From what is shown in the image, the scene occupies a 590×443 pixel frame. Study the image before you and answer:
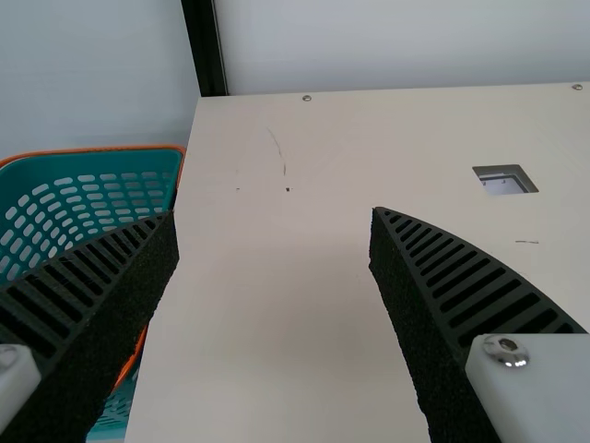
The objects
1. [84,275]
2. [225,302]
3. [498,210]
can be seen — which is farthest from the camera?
[498,210]

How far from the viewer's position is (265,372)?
0.286 m

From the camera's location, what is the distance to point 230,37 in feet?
1.790

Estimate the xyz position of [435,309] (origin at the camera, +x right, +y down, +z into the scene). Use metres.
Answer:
(0.033, 0.022, 0.085)

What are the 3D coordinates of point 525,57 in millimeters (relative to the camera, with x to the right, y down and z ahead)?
(391, -269, 605)

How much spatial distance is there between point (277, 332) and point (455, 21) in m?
0.543

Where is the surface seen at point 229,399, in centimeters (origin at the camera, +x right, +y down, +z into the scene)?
(-5.0, 14.0, 27.3)

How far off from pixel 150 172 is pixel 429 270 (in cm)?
54.7

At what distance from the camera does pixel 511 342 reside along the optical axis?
6.9 cm

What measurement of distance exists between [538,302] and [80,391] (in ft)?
0.350

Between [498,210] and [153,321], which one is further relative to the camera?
[498,210]

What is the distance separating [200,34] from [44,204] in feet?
1.157

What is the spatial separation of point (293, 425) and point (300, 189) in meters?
0.244

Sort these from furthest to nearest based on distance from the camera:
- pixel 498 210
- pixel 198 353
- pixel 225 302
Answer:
1. pixel 498 210
2. pixel 225 302
3. pixel 198 353

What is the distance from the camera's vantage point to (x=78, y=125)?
62.9 cm

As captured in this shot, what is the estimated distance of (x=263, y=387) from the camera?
0.279 metres

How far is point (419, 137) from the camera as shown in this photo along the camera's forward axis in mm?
490

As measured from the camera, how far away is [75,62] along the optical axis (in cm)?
55.3

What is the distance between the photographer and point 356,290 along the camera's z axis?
0.334 m

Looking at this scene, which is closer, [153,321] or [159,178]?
[153,321]

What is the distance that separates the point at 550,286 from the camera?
1.101 ft

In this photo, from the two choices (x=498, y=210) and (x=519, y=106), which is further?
(x=519, y=106)

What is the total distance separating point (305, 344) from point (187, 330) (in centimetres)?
10.2
